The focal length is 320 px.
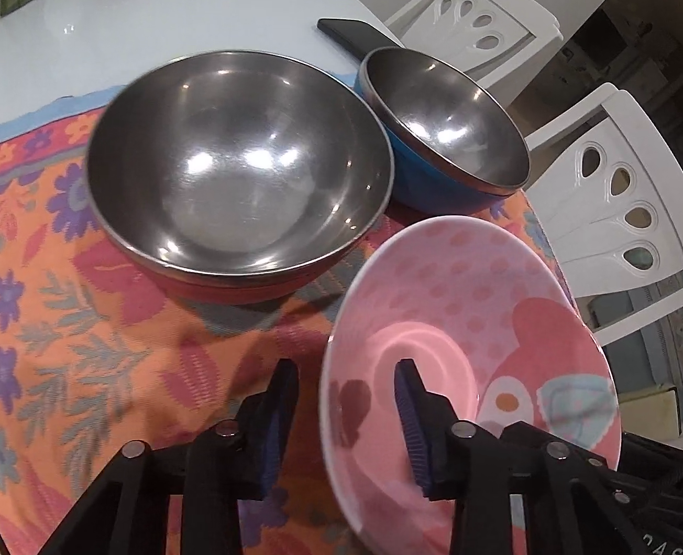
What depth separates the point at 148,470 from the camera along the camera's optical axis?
0.190ft

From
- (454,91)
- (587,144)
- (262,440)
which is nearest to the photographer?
(262,440)

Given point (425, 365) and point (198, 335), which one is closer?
point (198, 335)

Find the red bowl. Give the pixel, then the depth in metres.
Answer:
(238, 167), 0.141 metres

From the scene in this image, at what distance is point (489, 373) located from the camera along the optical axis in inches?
6.11

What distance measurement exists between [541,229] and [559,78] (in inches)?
165.19

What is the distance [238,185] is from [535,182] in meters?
0.499

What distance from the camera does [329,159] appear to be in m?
0.134

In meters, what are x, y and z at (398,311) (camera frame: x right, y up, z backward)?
(0.027, -0.016, -0.150)

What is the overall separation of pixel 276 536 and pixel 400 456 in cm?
7.0

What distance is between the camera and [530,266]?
130mm

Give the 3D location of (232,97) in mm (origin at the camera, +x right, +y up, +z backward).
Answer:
(-50, 82, -125)

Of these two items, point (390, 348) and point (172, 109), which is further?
point (390, 348)

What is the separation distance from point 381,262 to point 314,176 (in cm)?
5.9

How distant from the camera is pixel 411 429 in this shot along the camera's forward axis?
88 millimetres

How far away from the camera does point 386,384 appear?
148 millimetres

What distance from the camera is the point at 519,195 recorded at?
251 millimetres

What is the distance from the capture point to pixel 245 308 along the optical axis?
5.54 inches
